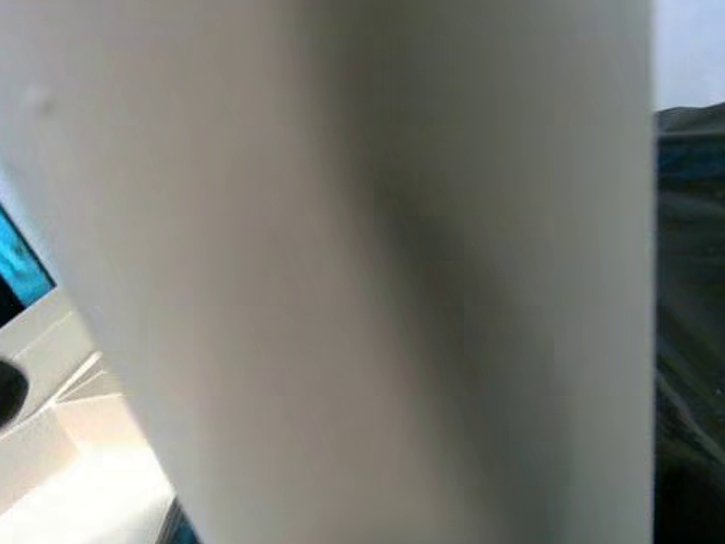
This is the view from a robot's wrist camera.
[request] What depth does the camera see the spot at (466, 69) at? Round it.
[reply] around 0.04m
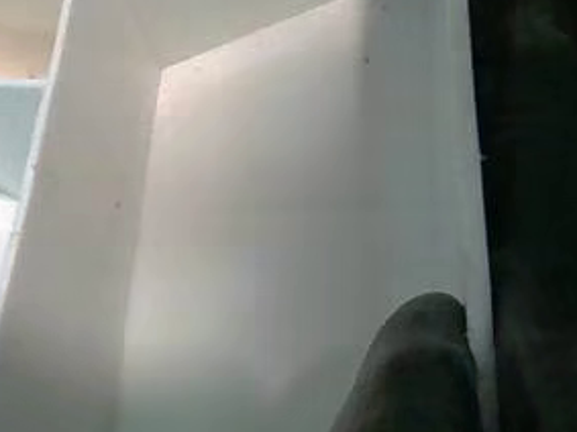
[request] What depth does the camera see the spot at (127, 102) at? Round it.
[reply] around 0.16m
